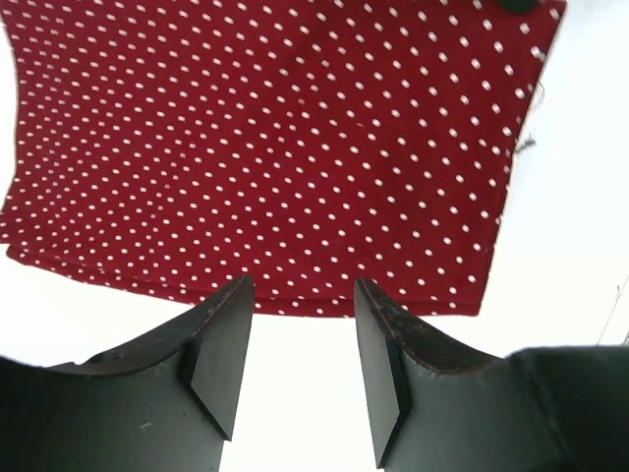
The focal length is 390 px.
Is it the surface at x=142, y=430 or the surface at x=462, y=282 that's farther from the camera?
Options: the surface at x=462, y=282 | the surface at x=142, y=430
the surface at x=462, y=282
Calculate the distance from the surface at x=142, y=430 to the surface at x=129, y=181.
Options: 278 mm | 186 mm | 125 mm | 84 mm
278 mm
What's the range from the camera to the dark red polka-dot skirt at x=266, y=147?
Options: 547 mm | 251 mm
251 mm
